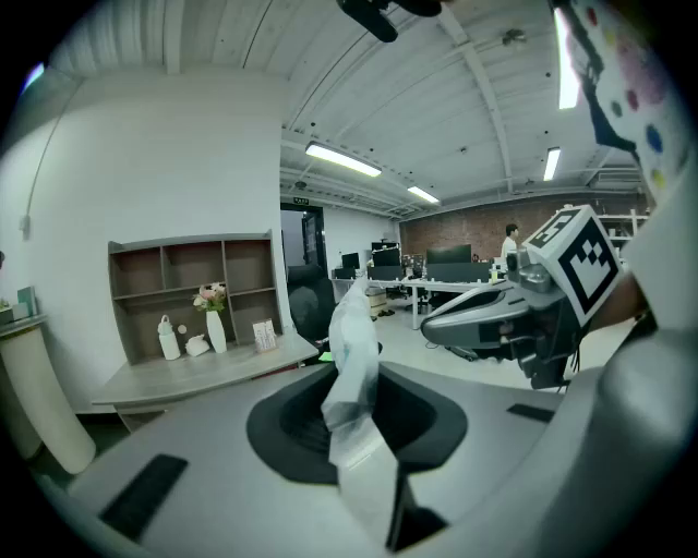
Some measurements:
Say which is nearer to the lens: the surface at column 358, row 379 or the surface at column 433, row 279.
(1) the surface at column 433, row 279
(2) the surface at column 358, row 379
-> (2)
From the camera, how far is the surface at column 215, row 233?
(1) 50.7 cm
(2) 74.8 cm
-> (2)
How far from the camera would you say the surface at column 417, row 235 is?
(1) 520.5 cm
(2) 800.1 cm
-> (1)
